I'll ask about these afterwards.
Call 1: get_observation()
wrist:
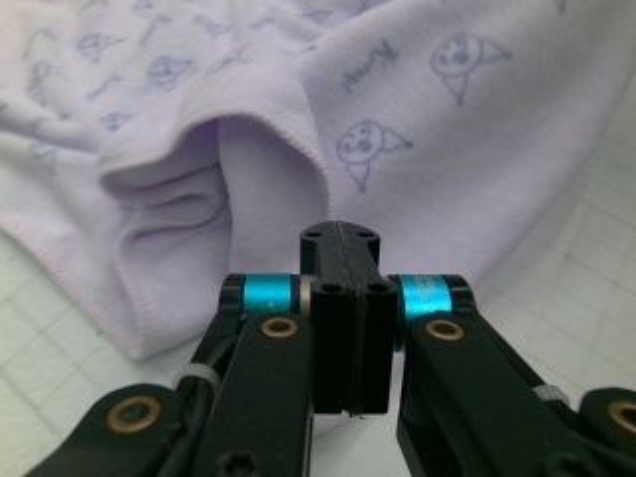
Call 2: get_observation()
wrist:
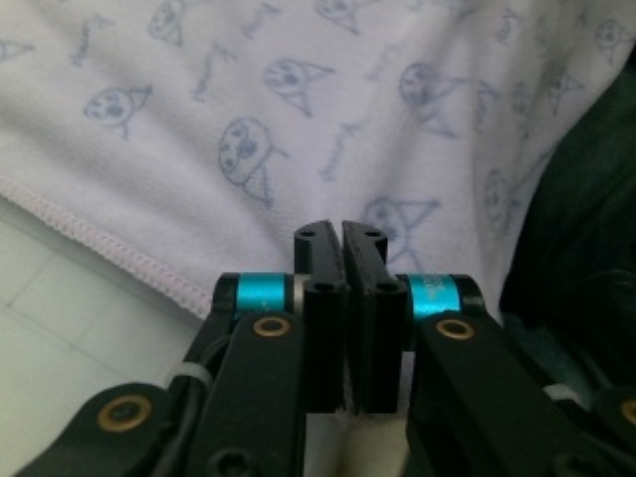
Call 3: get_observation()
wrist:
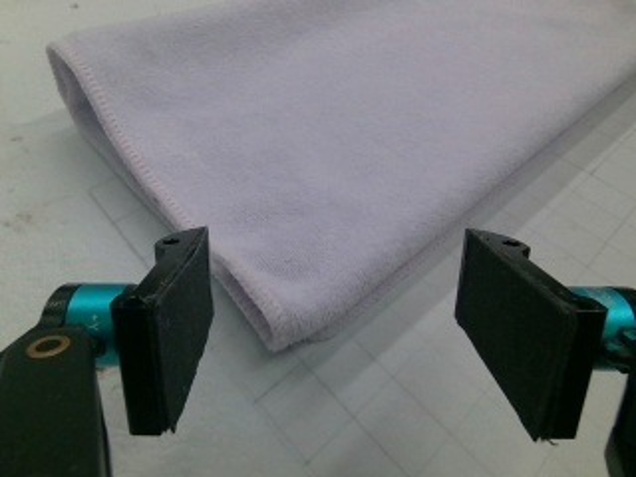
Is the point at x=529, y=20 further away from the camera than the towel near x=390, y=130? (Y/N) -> Y
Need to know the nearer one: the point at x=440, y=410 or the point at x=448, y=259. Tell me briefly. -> The point at x=440, y=410 is nearer.
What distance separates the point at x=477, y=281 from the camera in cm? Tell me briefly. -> Close to 9.8 cm.
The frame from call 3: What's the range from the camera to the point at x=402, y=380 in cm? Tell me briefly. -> The depth is 14.5 cm.
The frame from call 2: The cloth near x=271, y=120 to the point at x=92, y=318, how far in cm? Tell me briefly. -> 9.0 cm or so.
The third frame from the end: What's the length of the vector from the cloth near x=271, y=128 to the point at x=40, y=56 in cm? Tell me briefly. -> About 21.1 cm apart.
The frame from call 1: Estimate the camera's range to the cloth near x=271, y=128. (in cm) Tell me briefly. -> Depth: 14.5 cm.
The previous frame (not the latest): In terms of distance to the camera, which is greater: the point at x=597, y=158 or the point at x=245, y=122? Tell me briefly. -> The point at x=597, y=158 is further.
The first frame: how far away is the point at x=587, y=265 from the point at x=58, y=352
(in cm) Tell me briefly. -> About 24.1 cm.
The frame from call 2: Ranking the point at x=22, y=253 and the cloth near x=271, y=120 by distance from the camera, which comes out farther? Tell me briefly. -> The farther one is the cloth near x=271, y=120.
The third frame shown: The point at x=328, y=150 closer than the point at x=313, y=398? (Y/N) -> N
